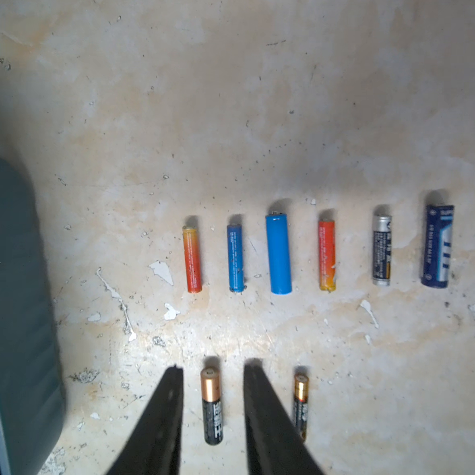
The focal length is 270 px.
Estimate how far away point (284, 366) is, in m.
0.194
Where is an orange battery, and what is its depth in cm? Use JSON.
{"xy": [326, 226], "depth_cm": 17.2}
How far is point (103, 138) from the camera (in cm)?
19.0
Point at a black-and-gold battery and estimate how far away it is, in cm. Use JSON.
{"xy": [210, 375], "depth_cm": 18.9}
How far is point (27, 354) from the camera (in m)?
0.167
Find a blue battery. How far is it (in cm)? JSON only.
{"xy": [277, 236], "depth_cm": 17.2}
